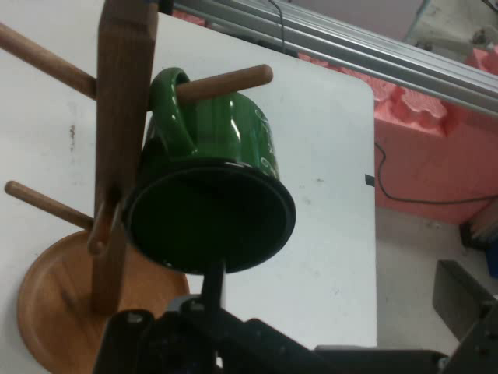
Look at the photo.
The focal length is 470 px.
(1) Give the true size of the peg along its longest axis. (in m)
Solution: 0.05 meters
